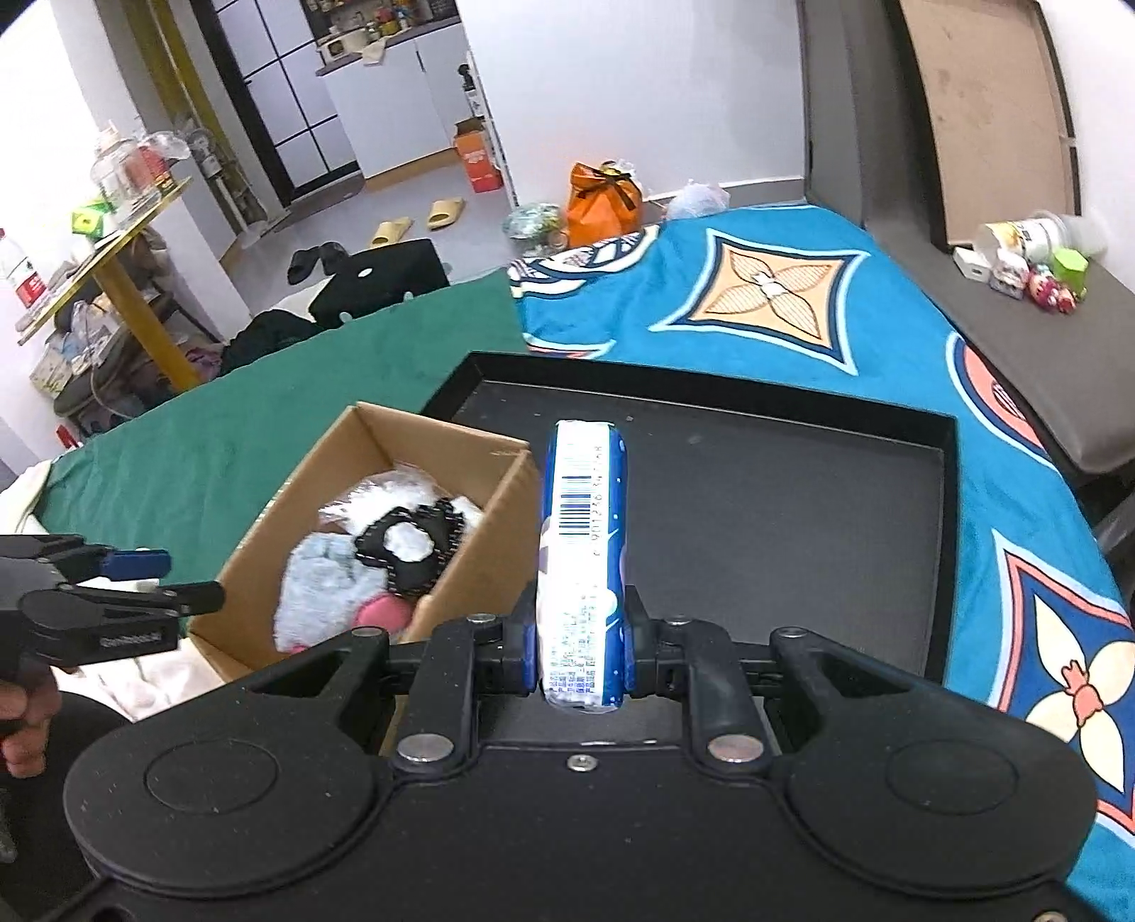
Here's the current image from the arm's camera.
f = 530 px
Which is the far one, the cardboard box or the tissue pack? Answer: cardboard box
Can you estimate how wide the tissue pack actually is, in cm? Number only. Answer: 1.8
